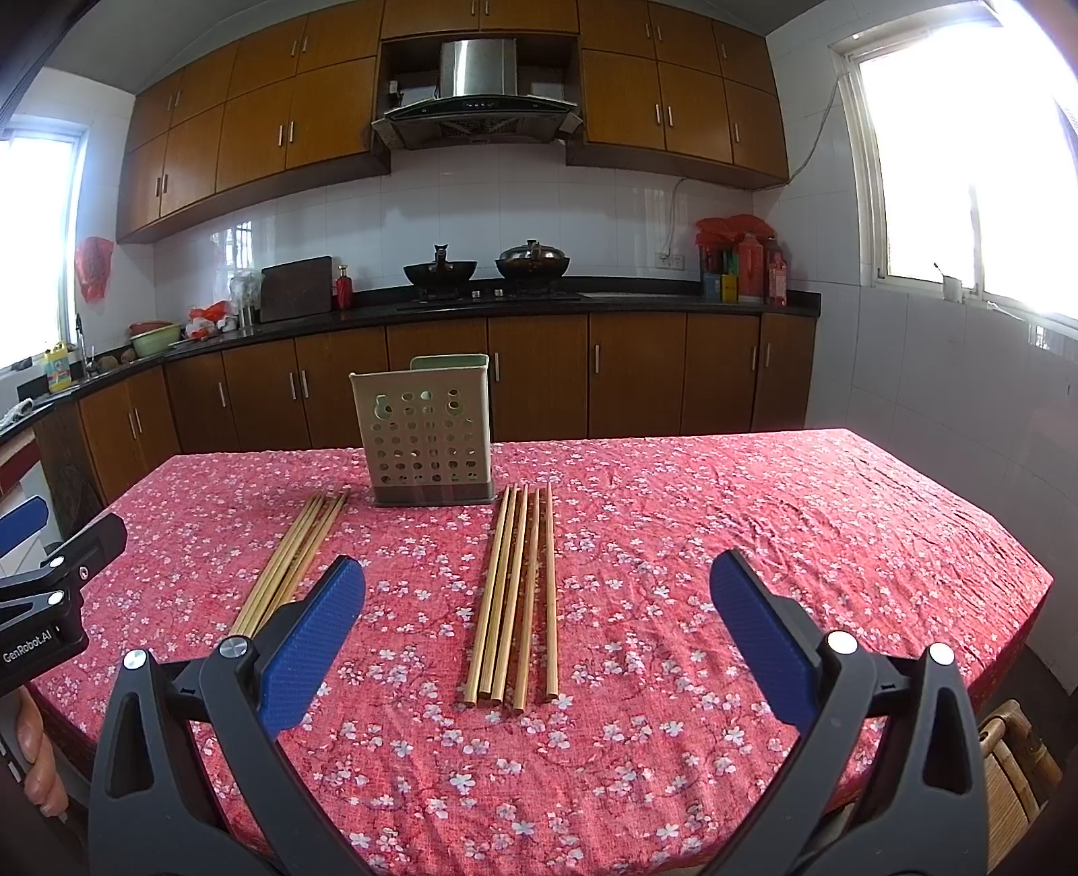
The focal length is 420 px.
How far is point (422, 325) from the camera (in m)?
1.416
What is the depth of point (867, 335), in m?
1.312
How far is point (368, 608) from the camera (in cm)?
26.9
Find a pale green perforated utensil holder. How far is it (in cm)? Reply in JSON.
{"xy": [426, 431], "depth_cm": 38.3}
